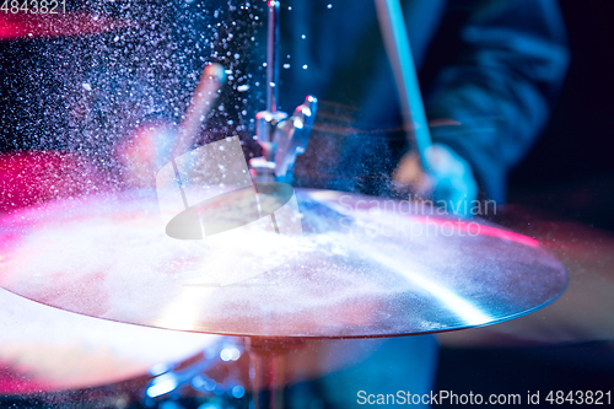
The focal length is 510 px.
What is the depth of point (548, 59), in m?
0.401
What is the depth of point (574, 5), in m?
0.380
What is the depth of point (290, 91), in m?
0.469
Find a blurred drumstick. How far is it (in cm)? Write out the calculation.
Pixel: (197, 116)
Opposite edges: (183, 204), (215, 64)
Size in pixels = sqrt((215 - 183)^2 + (204 - 64)^2) = 144 px
Real size ≈ 13.0 cm
Depth = focal length * real size / size in pixels = 510 * 13.0 / 144 = 46.0 cm
